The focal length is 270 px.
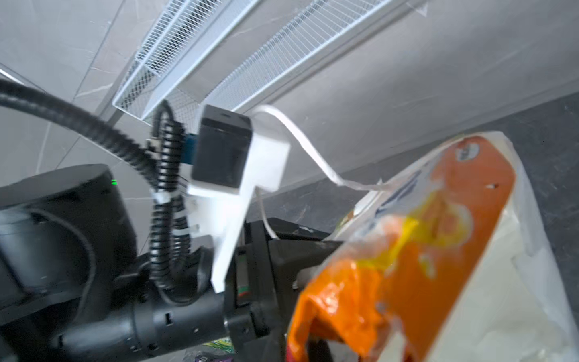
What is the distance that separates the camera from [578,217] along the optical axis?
0.30 metres

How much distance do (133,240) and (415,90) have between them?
0.46 metres

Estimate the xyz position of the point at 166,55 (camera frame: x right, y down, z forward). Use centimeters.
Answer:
(-20.3, -19.3, 46.0)

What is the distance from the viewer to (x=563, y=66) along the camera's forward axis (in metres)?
0.38

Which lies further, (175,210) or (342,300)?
(175,210)

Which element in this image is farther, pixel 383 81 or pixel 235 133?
pixel 383 81

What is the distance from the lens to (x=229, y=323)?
135 mm

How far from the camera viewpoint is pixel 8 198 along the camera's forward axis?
134 mm

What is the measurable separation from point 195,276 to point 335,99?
41.9 centimetres

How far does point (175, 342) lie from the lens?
0.16 meters

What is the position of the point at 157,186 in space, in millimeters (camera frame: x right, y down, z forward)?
(-62, 3, 129)

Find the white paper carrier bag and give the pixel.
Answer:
(494,323)

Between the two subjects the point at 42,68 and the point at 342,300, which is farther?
the point at 42,68

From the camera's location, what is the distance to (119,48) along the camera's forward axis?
511 mm

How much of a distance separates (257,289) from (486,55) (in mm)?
454

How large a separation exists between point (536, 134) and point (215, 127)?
46.5cm

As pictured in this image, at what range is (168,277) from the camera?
137 millimetres

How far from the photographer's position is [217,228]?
15.6cm
